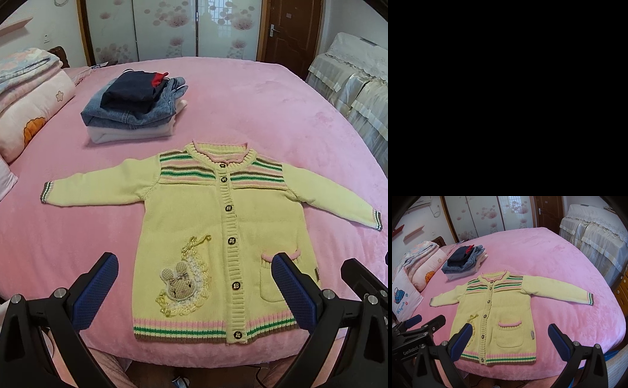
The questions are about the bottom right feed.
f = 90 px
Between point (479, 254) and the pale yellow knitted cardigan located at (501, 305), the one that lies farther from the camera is point (479, 254).
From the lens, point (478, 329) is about two hundred seventy-seven millimetres away.
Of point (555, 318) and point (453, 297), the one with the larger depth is point (453, 297).
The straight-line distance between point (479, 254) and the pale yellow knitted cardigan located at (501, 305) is four hundred fourteen millimetres.
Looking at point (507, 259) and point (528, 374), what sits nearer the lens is point (528, 374).
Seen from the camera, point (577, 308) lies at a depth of two hundred sixty-five millimetres.
